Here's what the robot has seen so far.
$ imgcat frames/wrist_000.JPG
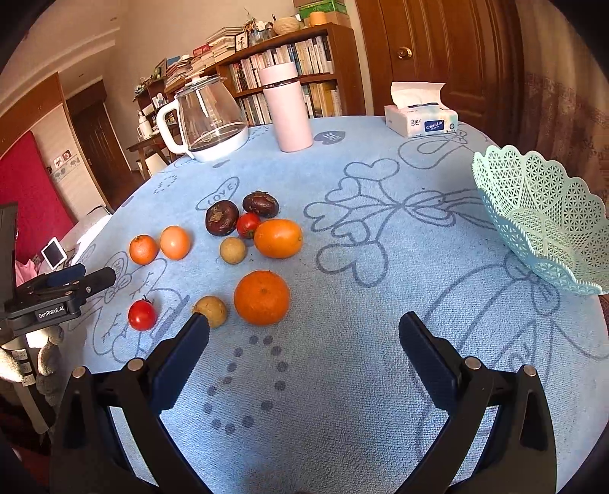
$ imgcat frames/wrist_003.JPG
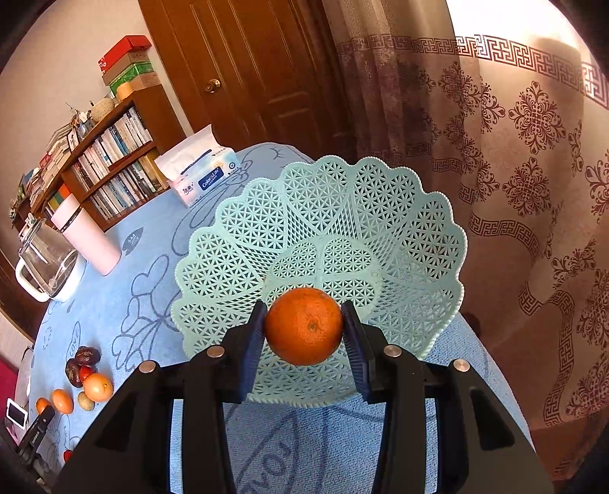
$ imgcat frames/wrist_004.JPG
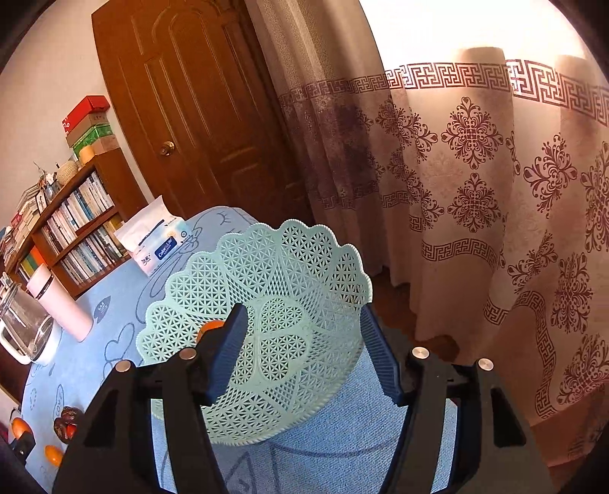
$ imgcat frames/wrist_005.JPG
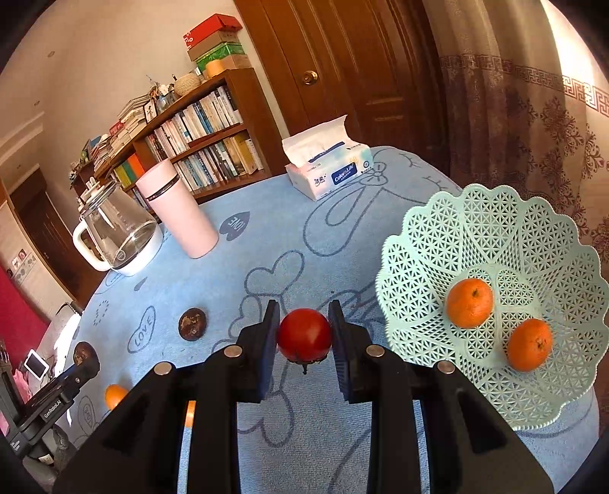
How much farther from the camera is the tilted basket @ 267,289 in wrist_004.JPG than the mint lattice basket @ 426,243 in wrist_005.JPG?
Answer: 5.5 cm.
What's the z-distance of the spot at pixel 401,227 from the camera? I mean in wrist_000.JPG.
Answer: 20.4 cm.
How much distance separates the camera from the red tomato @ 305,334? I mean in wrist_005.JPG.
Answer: 9.8 cm.
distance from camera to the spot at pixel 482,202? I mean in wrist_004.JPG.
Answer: 38.7 cm.
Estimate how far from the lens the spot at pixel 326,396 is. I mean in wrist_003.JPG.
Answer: 9.3 cm.
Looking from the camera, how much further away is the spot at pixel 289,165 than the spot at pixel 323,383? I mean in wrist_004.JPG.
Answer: 99.4 cm.
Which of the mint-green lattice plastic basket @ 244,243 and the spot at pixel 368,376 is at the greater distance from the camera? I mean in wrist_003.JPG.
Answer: The mint-green lattice plastic basket @ 244,243.
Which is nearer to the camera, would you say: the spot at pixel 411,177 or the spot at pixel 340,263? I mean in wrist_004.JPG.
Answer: The spot at pixel 340,263.
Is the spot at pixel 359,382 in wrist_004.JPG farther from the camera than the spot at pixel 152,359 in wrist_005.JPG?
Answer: No.
